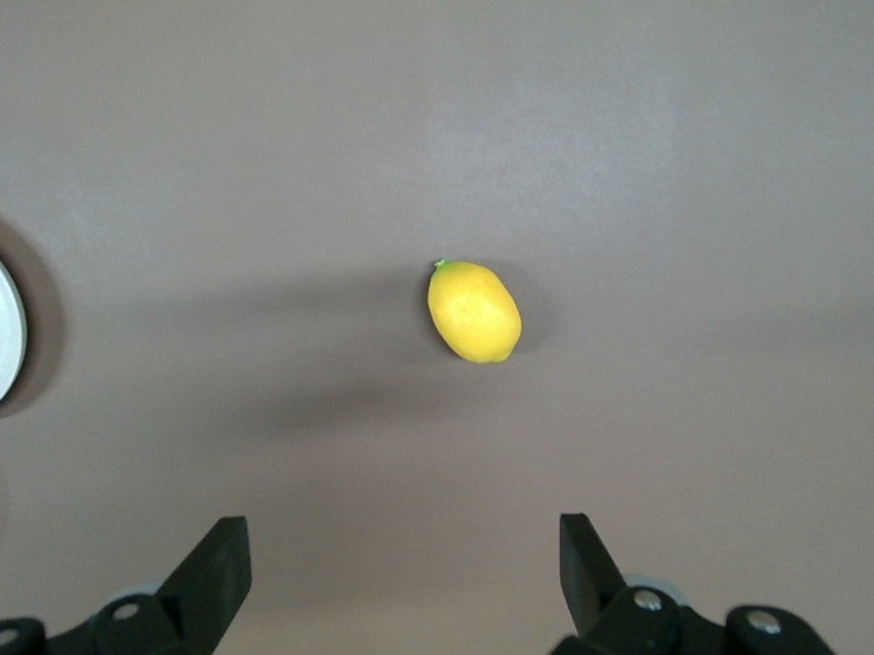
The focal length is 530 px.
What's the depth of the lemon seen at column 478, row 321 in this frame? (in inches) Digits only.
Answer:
15.6
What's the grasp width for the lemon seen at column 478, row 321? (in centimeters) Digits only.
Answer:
6.7
